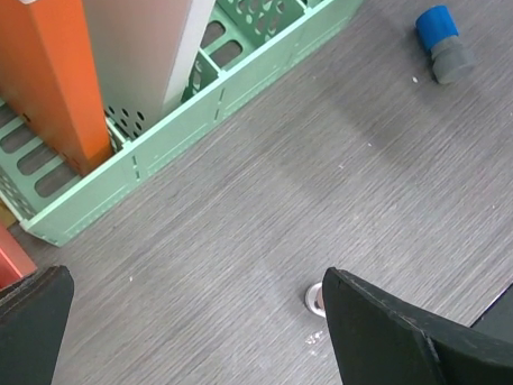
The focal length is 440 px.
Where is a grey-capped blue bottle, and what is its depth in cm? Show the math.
Location: (452, 58)
Opposite edges: (427, 11), (460, 78)
Size in the image = sqrt((460 - 427)^2 + (78 - 11)^2) = 75 px
Real size ≈ 6.7 cm
Distance = focal length * real size / size in the image = 440 * 6.7 / 75 = 39.3 cm
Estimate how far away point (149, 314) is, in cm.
35.0
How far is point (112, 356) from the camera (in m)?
0.342
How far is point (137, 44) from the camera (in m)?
0.269
